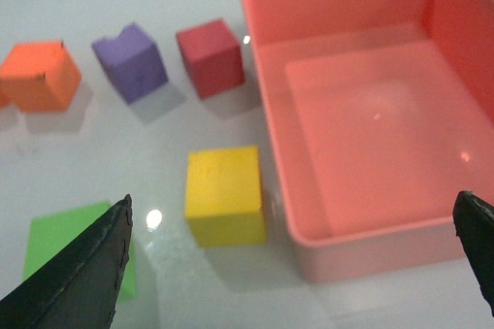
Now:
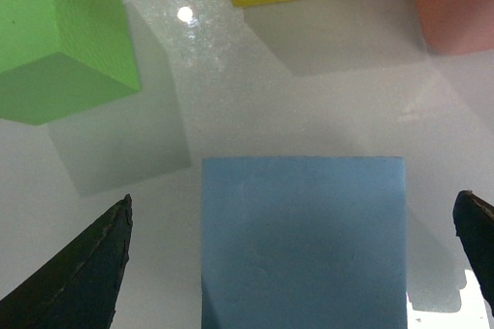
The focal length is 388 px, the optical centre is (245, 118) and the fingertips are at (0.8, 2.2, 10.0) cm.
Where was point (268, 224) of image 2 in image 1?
out of view
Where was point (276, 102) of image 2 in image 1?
[217, 308]
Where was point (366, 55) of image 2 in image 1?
[270, 281]
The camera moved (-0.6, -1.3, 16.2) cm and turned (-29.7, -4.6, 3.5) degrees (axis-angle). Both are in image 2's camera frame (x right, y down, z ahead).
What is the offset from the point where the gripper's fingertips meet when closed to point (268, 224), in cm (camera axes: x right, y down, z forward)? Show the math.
In image 1: out of view, so can't triangulate
Depth ~ 10.7 cm
Right of the camera = (x - centre x) * depth / focal length = (268 - 245) * 10.7 / 388 = 0.6 cm
Down from the camera = (y - centre y) * depth / focal length = (224 - 118) * 10.7 / 388 = 2.9 cm
From the fingertips = (right, down, depth) - fingertips = (0.6, 2.9, 10.7) - (0.8, 2.2, 10.0) = (-0.2, 0.7, 0.7) cm
Between the fingers? yes
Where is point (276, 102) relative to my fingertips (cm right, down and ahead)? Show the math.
In image 1: (217, 308)
Lens distortion: small, but the point shifts too little to triangulate reliably
Depth ~ 19.0 cm
Right of the camera = (x - centre x) * depth / focal length = (276 - 245) * 19.0 / 388 = 1.5 cm
Down from the camera = (y - centre y) * depth / focal length = (102 - 118) * 19.0 / 388 = -0.8 cm
From the fingertips = (right, down, depth) - fingertips = (1.5, -0.8, 19.0) - (0.8, 2.2, 10.0) = (0.7, -3.0, 9.0) cm
Between the fingers? no
